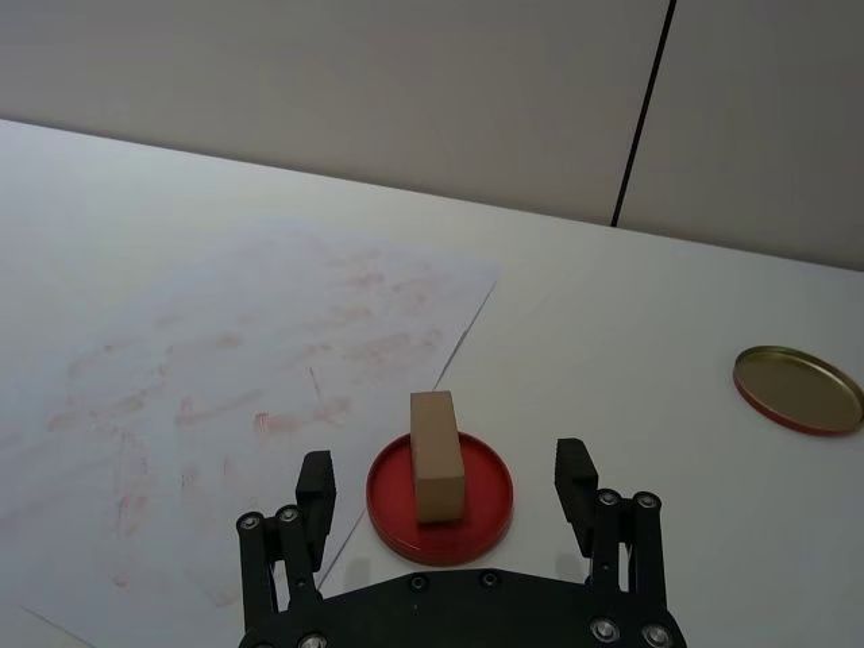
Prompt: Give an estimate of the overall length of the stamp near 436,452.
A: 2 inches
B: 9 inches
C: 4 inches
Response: A

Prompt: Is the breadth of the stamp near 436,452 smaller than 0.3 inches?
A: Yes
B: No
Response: B

